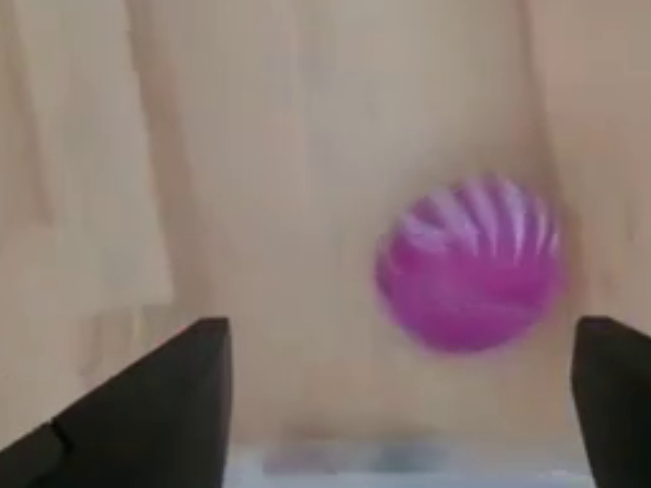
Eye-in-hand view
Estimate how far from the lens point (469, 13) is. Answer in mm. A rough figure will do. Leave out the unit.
260
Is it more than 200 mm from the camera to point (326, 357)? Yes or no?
yes
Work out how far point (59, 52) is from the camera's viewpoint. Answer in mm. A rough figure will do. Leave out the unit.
301
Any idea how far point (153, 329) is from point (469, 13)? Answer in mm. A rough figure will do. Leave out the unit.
156
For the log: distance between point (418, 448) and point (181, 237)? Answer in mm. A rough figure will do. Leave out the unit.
110
